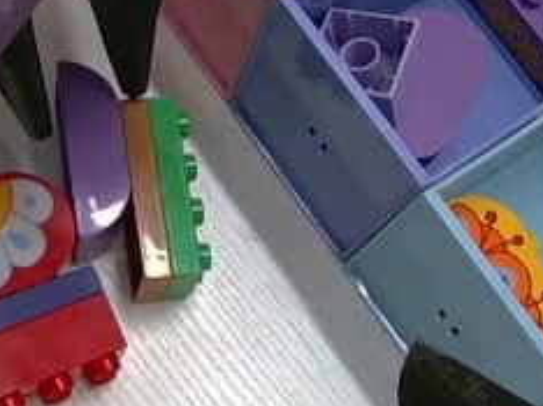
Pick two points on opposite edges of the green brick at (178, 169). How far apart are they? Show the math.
True size ≈ 6.4 cm
Edges: (172, 101), (190, 288)
Apparent size = sqrt((190 - 172)^2 + (288 - 101)^2) = 188 px
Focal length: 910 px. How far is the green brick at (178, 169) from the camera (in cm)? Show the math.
Distance from the camera = focal length * true size / apparent size = 910 * 6.4 / 188 = 31.0 cm
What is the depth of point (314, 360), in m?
0.32
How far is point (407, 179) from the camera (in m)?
0.27
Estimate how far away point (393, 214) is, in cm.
28.3
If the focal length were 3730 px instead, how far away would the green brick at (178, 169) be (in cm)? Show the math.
Distance from the camera = focal length * true size / apparent size = 3730 * 6.4 / 188 = 127.0 cm
